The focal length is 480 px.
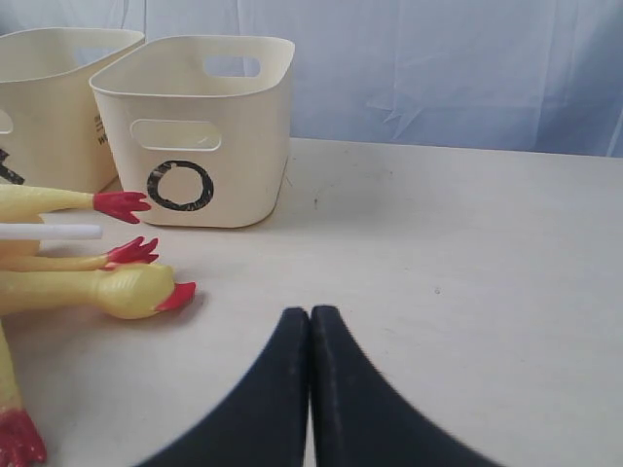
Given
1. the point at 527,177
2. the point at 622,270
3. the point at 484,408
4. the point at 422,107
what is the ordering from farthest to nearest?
the point at 422,107 → the point at 527,177 → the point at 622,270 → the point at 484,408

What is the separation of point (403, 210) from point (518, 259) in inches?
5.00

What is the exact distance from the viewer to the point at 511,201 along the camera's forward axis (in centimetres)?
54.2

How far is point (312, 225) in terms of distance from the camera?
1.640ft

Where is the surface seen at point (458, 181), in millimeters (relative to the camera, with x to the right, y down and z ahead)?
(180, -39, 583)

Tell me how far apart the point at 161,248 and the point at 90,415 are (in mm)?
181

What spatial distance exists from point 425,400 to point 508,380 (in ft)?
0.204

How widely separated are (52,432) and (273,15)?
0.624 metres

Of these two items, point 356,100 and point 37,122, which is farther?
point 356,100

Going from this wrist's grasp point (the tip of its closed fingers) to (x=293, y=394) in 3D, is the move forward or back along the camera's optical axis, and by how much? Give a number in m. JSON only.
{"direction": "back", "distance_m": 0.042}

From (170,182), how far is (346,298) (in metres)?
0.199

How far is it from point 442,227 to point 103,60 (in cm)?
39.6

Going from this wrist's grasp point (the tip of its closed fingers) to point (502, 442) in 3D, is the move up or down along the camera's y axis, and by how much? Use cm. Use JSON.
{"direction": "down", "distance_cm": 10.7}

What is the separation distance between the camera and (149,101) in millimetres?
408

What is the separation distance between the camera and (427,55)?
72.1 centimetres

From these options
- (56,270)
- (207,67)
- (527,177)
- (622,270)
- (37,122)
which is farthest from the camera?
(207,67)

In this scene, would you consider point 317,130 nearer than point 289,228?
No

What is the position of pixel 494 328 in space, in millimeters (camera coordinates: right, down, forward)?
(142, 89, 375)

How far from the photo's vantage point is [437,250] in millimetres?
462

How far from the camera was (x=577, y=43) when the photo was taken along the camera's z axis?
26.73 inches

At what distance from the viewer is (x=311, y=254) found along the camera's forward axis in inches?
17.93

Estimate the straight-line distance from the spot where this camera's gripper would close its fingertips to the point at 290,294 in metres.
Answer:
0.290

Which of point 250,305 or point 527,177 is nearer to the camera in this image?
point 250,305

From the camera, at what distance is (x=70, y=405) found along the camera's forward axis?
316mm

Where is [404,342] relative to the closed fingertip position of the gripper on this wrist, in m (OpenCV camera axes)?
(0.071, 0.066, 0.241)

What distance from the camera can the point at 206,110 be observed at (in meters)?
0.408

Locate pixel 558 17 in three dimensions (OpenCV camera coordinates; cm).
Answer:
(34.0, -27.0, 66.5)
